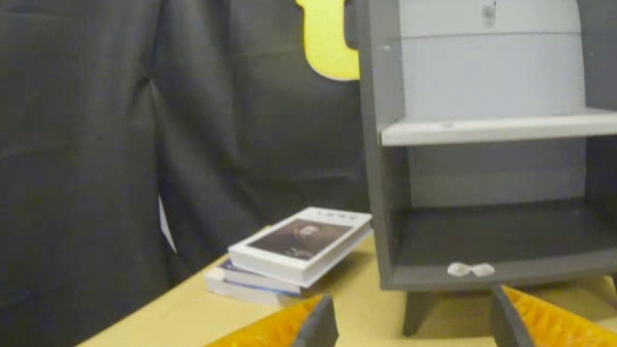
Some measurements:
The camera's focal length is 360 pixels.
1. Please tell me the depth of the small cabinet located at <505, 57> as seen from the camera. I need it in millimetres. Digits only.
571
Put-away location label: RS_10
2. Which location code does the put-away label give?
The put-away label gives the location code RS_10.
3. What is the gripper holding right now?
Nothing
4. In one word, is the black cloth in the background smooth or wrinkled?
Wrinkled
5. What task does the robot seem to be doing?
It seems to be getting ready to pick up the books, perhaps to put them in the shelf unit.
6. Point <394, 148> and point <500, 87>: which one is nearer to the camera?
point <394, 148>
